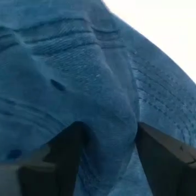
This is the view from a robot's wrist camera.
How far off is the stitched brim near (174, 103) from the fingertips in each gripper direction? Right: 0.042 m, up: 0.014 m, forward: 0.009 m
